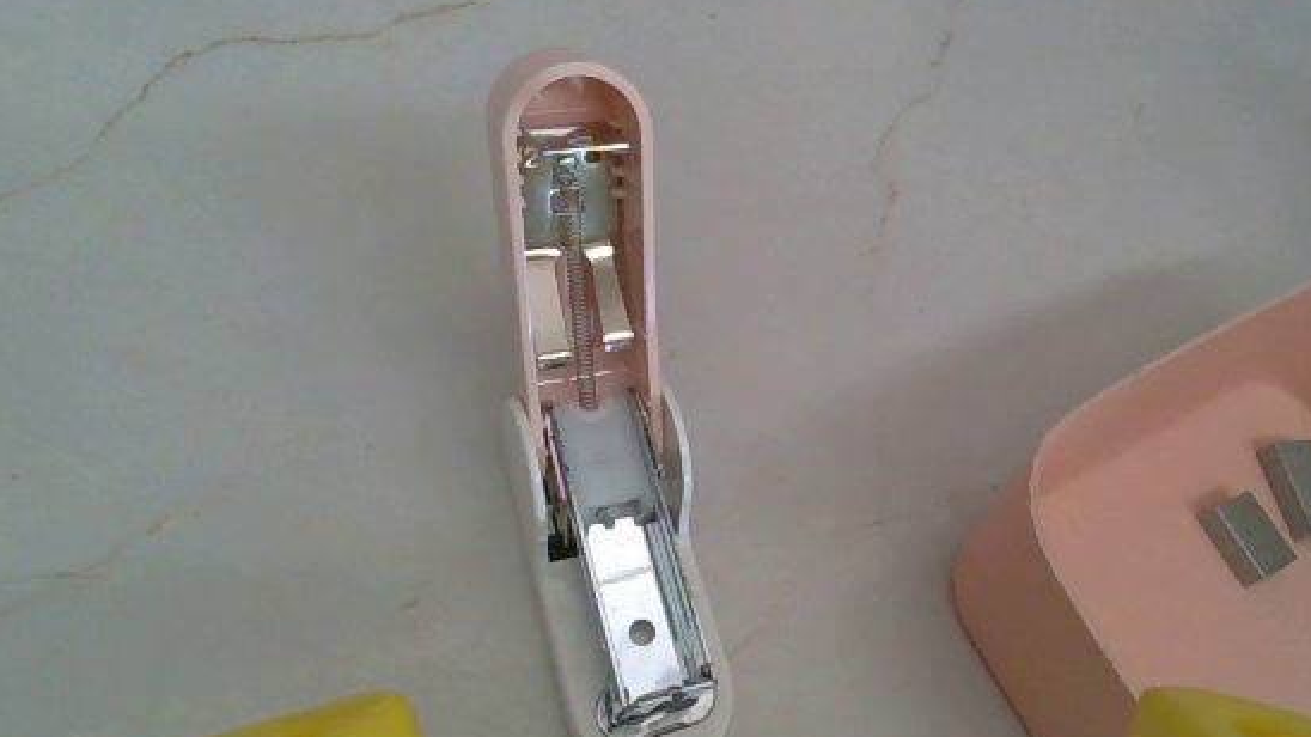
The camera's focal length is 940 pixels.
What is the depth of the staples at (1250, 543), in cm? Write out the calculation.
Physical size ≈ 1.7 cm
Opposite edges: (1223, 503), (1271, 574)
Apparent size = √((1271 - 1223)² + (574 - 503)²) = 86 px
Depth = focal length · physical size / apparent size = 940 · 1.7 / 86 = 18.6 cm
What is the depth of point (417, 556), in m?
0.161
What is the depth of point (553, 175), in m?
0.136
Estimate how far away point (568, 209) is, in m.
0.139
